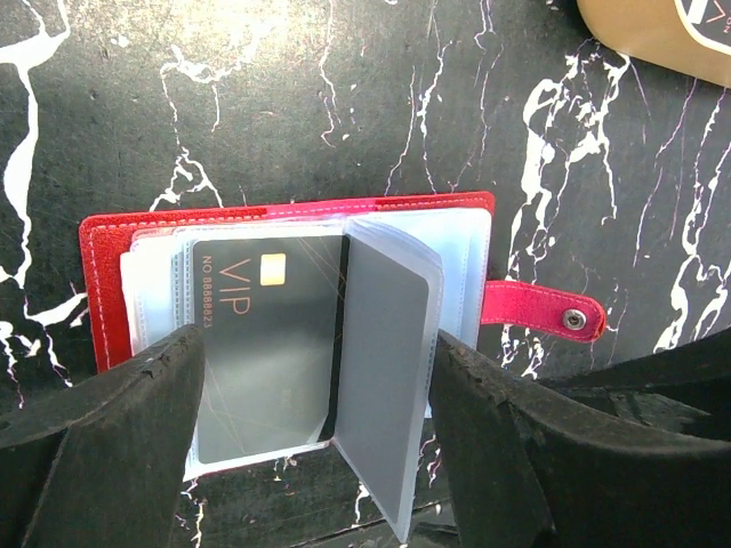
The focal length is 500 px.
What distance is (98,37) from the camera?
5.04 inches

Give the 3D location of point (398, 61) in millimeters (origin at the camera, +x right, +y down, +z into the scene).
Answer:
(11, -75, 175)

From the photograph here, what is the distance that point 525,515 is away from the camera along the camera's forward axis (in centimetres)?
7.9

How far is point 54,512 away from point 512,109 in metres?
0.20

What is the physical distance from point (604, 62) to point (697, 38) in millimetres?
45

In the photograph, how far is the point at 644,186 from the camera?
266mm

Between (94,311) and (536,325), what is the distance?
0.18 meters

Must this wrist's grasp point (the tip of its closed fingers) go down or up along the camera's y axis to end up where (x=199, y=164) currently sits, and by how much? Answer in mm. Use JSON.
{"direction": "up", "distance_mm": 54}

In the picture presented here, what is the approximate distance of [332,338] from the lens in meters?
0.18

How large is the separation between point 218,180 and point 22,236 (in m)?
0.06

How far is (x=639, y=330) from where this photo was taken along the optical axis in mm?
309

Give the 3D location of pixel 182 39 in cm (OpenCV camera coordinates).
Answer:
(-5.3, -6.8, 13.9)

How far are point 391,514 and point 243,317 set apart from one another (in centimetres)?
8.2

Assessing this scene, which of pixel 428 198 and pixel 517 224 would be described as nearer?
pixel 428 198

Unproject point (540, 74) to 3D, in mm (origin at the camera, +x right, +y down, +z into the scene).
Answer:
(71, -81, 208)

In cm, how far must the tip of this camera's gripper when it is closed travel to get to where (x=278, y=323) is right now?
2.7

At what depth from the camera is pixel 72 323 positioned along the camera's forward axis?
0.485ft

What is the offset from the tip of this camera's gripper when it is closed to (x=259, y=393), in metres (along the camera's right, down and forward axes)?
(-0.022, 0.024, 0.028)

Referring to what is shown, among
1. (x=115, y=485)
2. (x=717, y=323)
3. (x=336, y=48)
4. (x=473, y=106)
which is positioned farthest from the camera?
(x=717, y=323)

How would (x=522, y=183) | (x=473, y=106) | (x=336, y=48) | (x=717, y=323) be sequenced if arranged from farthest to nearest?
(x=717, y=323) → (x=522, y=183) → (x=473, y=106) → (x=336, y=48)

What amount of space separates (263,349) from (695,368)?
13.4cm

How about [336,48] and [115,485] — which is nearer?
[115,485]

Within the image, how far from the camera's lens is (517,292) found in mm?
234

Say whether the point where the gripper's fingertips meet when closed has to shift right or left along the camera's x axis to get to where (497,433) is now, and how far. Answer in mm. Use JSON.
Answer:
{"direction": "right", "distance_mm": 40}

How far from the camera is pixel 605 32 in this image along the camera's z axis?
0.20 meters

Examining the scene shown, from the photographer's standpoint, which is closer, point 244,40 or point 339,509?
point 244,40

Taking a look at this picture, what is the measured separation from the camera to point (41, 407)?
0.08 metres
